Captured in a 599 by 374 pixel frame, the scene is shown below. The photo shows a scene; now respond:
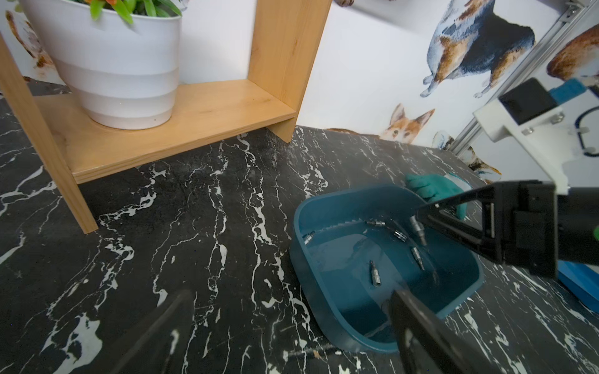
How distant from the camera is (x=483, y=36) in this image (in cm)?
53.0

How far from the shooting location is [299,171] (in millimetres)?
415

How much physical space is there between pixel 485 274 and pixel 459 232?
226 millimetres

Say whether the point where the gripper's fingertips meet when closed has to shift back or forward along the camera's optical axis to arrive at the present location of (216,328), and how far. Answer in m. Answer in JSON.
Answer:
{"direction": "forward", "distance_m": 0.109}

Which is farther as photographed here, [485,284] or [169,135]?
[485,284]

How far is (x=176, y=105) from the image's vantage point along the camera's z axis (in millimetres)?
323

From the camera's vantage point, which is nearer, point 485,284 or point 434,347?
point 434,347

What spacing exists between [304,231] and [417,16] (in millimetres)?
522

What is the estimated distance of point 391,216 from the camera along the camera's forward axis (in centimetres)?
37.5

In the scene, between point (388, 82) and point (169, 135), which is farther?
point (388, 82)

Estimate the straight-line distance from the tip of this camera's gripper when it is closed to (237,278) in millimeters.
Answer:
169

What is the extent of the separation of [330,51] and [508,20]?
456 mm

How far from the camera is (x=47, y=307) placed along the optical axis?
0.594 ft

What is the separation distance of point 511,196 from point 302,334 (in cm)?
23.5

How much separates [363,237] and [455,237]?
0.124 metres

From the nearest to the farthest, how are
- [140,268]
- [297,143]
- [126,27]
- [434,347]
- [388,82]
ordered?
[434,347] → [126,27] → [140,268] → [297,143] → [388,82]

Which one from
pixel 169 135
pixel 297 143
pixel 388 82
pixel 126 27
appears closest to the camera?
pixel 126 27

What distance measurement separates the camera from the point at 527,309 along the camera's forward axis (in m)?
0.331

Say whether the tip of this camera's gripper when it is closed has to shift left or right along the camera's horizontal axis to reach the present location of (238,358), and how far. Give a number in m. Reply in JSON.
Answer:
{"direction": "left", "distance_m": 0.051}

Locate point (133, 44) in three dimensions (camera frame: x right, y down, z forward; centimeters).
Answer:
(-14.5, -11.8, 19.0)

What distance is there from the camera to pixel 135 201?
27.4 cm

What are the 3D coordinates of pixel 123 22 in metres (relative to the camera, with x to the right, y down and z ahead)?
(-0.144, -0.127, 0.177)

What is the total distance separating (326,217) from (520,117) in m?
0.228

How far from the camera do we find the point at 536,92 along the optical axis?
18.5 cm

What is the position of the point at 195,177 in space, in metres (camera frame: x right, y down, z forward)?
(-0.154, -0.008, 0.330)

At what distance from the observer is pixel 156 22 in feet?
0.632

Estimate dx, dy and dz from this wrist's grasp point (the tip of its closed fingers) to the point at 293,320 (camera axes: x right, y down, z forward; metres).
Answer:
(0.000, 0.090, 0.132)
